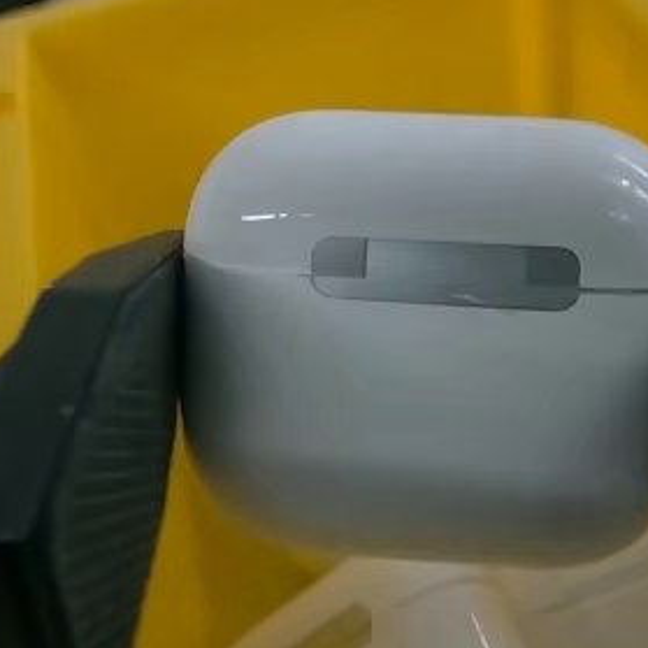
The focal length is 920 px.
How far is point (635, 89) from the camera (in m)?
0.160
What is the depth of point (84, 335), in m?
0.073
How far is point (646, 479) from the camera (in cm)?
8.6
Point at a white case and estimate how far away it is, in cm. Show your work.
Position in the image: (440, 335)
Opposite edges: (426, 557), (451, 114)
Size in the image = √((451 − 426)² + (557 − 114)²) = 444 px
True size ≈ 4.4 cm
Distance = focal length × true size ÷ size in the image = 920 × 4.4 ÷ 444 = 9.1 cm
